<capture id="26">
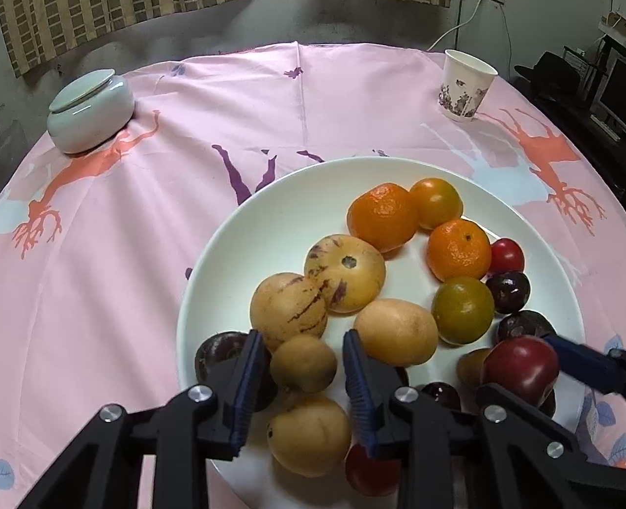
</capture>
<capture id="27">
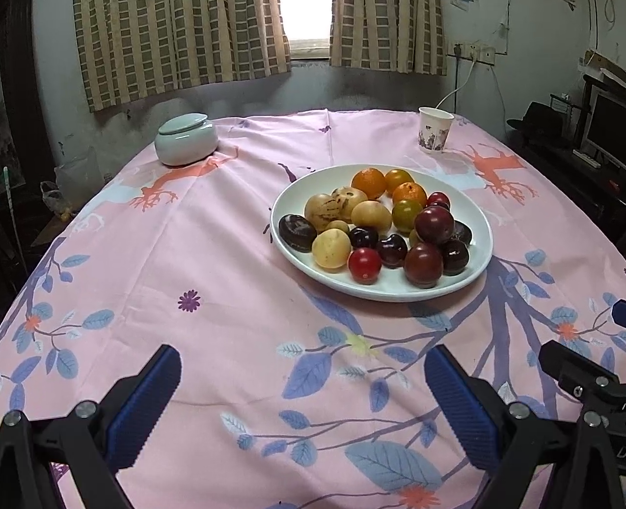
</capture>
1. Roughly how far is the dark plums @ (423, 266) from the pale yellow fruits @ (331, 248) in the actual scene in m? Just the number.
0.088
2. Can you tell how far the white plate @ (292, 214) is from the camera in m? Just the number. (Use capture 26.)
0.203
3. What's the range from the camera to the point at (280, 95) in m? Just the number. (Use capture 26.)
0.352
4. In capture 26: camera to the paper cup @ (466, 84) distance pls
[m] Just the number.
0.289
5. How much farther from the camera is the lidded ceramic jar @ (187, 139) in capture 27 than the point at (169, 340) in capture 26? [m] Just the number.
0.361
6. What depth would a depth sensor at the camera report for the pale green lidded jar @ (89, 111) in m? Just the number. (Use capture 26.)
0.272
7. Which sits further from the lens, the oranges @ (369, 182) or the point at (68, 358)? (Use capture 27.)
oranges @ (369, 182)
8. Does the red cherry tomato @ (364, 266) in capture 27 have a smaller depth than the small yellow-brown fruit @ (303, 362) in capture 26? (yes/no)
no
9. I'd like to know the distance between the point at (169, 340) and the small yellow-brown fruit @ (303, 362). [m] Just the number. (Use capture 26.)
0.104
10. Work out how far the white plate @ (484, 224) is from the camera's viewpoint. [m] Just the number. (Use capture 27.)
0.318
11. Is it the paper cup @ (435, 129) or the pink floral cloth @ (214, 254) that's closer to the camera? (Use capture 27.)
pink floral cloth
